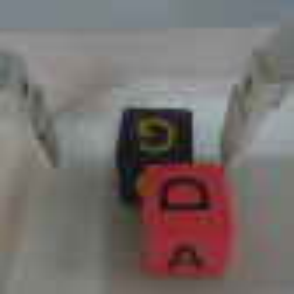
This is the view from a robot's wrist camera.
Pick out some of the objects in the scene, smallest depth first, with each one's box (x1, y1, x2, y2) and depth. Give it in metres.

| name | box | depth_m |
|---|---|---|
| red letter cube | [144, 164, 234, 276] | 0.145 |
| dark purple cube | [116, 108, 192, 203] | 0.172 |
| white plastic tray | [7, 91, 294, 294] | 0.178 |

